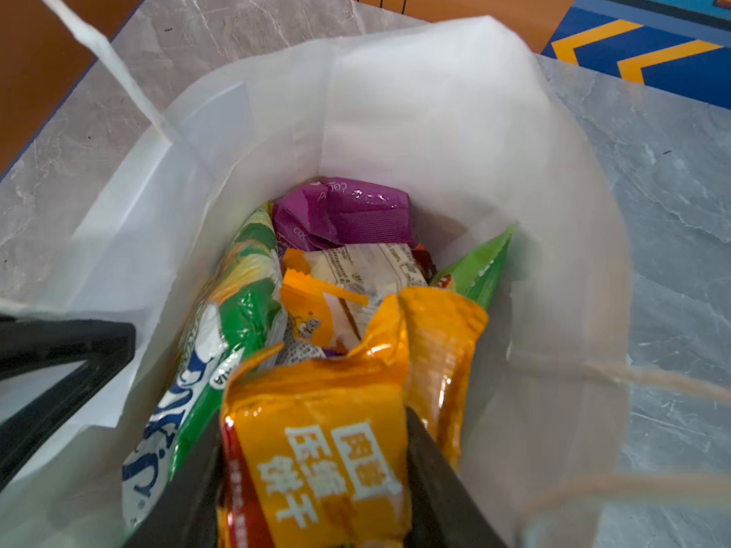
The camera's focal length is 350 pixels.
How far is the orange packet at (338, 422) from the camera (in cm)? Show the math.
Actual size ≈ 3.9 cm
Opposite edges: (221, 424), (405, 422)
Size in the image = √((405 − 221)² + (424 − 422)²) = 184 px
Depth = focal length × actual size / size in the image = 350 × 3.9 / 184 = 7.4 cm
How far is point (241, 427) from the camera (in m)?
0.07
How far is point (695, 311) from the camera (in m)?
0.35
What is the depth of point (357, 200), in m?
0.26
